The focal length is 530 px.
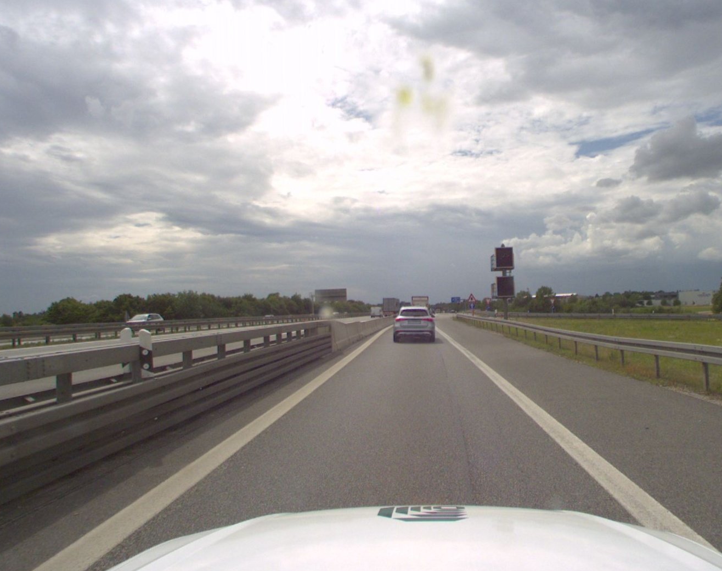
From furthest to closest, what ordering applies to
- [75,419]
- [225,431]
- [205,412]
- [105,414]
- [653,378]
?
[653,378] > [205,412] > [225,431] > [105,414] > [75,419]

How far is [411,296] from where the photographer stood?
69068mm

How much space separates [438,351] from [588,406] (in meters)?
10.6

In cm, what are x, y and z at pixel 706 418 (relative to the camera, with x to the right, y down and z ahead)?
(446, 168, 637)

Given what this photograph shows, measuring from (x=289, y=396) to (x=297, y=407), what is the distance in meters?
1.12

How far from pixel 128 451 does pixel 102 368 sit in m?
0.92

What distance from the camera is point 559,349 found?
59.7 ft

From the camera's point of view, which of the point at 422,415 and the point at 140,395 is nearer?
the point at 140,395

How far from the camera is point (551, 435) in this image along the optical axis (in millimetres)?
5979

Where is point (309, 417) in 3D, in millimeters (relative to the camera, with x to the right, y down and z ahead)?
(-704, 1869, 7638)

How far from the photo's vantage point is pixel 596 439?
5715mm

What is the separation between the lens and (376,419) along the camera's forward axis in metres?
7.23

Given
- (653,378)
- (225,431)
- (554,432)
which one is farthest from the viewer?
(653,378)

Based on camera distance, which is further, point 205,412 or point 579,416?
point 205,412

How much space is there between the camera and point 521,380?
34.7ft

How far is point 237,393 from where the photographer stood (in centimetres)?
921

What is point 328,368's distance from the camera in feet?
45.2

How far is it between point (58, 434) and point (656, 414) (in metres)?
6.88

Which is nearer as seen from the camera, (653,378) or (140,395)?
(140,395)

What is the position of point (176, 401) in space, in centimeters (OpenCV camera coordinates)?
(-232, 148, 707)

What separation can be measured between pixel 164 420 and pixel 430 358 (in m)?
9.81

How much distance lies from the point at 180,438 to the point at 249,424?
3.81 feet

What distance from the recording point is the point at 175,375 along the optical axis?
6905mm
